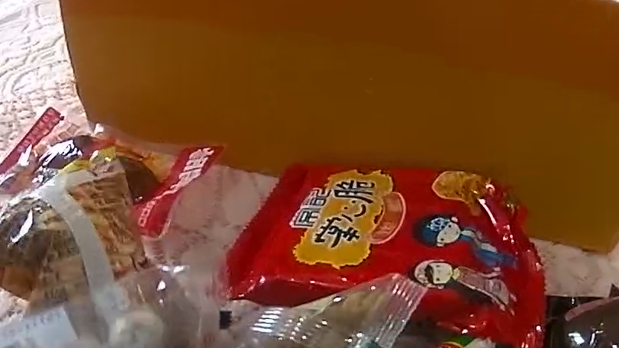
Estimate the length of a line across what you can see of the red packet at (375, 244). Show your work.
Physical size ≈ 11.8 cm
Edges: (247, 226), (543, 269)
Apparent size = √((543 − 247)² + (269 − 226)²) = 299 px
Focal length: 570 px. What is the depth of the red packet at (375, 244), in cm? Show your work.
Distance from the camera = focal length × physical size / apparent size = 570 × 11.8 / 299 = 22.5 cm
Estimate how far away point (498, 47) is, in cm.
20.0
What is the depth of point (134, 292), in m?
0.158
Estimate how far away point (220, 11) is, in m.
0.237
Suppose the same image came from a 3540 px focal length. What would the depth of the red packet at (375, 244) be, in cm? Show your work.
Distance from the camera = focal length × physical size / apparent size = 3540 × 11.8 / 299 = 139.7 cm
